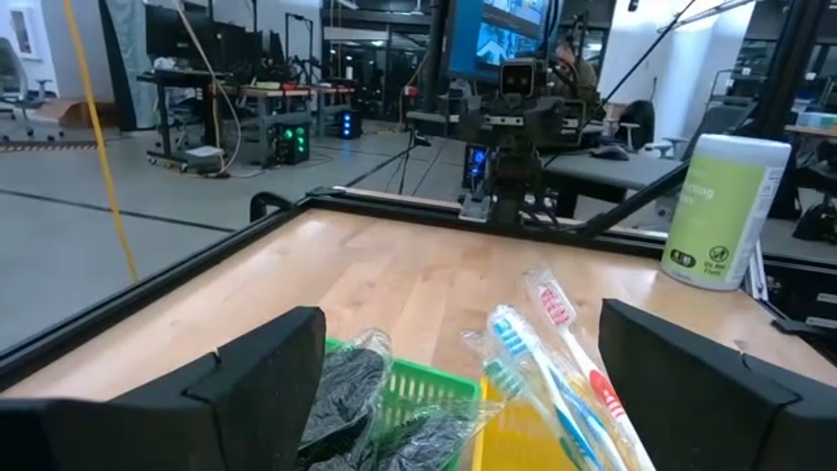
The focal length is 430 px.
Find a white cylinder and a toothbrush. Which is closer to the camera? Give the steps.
White cylinder: pixel (736, 169), depth ~ 55.1 cm
Toothbrush: pixel (506, 331), depth ~ 28.6 cm
Compare the depths: 28.6 < 55.1
Closer to the camera: toothbrush
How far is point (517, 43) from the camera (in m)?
1.386
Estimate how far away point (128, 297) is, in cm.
41.6
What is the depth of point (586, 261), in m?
0.667
